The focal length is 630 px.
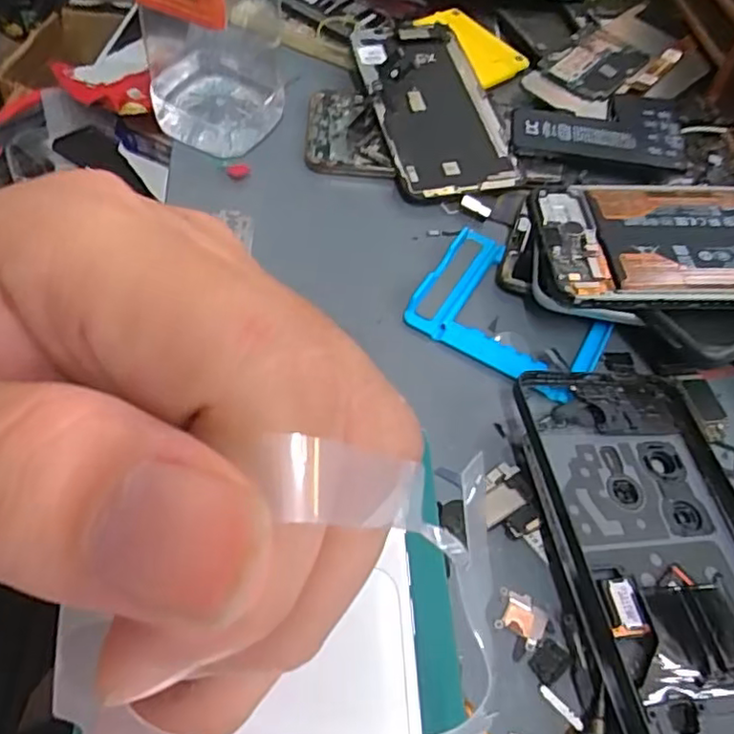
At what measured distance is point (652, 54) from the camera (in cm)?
38.5

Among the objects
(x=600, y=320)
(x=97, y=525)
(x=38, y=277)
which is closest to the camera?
(x=97, y=525)

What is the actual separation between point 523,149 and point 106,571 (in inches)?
12.90

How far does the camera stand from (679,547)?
0.23m

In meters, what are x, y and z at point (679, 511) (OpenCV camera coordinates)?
(0.117, 0.054, 0.238)

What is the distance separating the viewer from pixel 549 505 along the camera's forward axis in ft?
0.75

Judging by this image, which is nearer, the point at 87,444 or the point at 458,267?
the point at 87,444

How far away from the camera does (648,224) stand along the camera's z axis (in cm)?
28.3

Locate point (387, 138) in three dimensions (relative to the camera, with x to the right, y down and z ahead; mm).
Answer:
(11, -122, 338)

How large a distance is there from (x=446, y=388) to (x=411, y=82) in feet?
0.62

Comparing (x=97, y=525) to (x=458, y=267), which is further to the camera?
(x=458, y=267)

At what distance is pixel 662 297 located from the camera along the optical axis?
25.9 cm

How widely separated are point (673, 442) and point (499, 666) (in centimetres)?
11.6

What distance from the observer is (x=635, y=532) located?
0.23 m

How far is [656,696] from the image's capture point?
0.19m

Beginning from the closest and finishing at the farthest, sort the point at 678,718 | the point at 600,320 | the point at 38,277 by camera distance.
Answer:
the point at 38,277 < the point at 678,718 < the point at 600,320

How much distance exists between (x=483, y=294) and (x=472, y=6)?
0.25m

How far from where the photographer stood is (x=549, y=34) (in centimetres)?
41.7

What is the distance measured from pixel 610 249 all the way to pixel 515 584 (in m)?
0.15

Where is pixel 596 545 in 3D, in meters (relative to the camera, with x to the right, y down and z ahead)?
(0.080, 0.062, 0.221)

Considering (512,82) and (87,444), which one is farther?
(512,82)

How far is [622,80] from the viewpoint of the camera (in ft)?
1.23

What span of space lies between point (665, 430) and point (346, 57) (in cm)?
29.1
